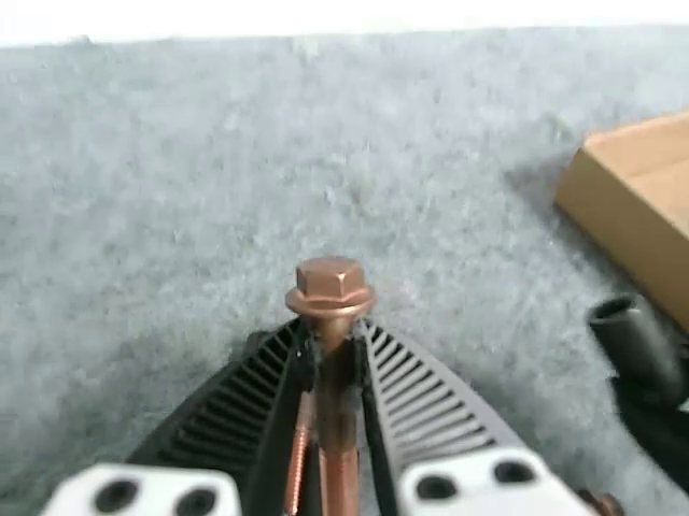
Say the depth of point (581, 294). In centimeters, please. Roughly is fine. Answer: approximately 24 centimeters
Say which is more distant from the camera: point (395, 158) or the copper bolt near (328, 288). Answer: point (395, 158)
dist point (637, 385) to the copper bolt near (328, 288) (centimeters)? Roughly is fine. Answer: approximately 10 centimeters
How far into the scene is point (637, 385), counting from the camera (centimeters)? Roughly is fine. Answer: approximately 14 centimeters
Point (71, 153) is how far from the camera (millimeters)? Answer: approximately 271 millimeters
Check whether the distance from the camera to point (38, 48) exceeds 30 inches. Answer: no
